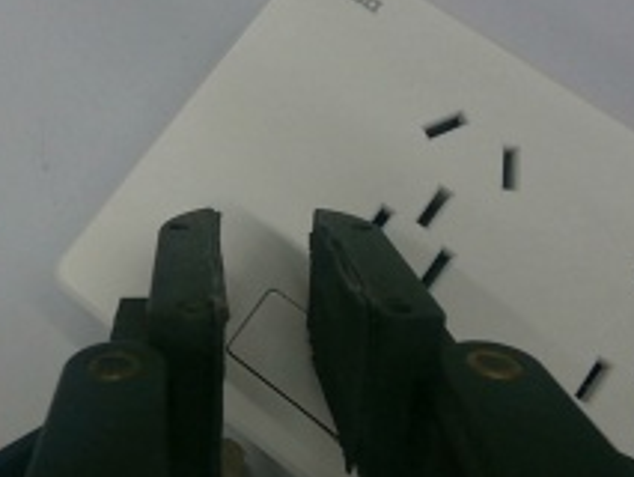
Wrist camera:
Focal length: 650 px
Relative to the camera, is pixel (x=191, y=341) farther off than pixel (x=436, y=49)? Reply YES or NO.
NO

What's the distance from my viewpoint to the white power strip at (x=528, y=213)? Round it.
5 inches

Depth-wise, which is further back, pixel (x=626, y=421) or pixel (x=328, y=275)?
pixel (x=626, y=421)

